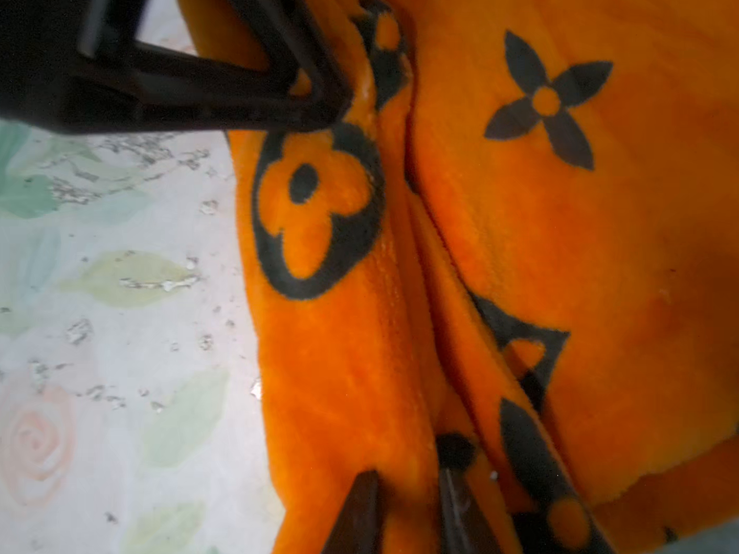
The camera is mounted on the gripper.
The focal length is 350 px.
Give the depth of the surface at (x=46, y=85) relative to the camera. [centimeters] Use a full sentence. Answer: The scene depth at the surface at (x=46, y=85) is 7.0 cm.
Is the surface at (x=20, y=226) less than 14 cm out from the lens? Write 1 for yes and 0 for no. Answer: 0
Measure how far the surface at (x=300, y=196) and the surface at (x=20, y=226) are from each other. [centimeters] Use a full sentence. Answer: Between the surface at (x=300, y=196) and the surface at (x=20, y=226), the distance is 17.1 cm.
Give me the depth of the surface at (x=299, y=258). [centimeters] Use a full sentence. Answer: The distance between the lens and the surface at (x=299, y=258) is 11.3 cm.
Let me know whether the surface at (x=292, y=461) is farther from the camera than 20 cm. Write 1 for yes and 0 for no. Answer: 0
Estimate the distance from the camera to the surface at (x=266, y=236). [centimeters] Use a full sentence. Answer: Measured from the camera, the surface at (x=266, y=236) is 12.1 cm away.
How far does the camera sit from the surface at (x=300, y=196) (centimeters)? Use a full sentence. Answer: Relative to the camera, the surface at (x=300, y=196) sits at a depth of 11.6 cm.
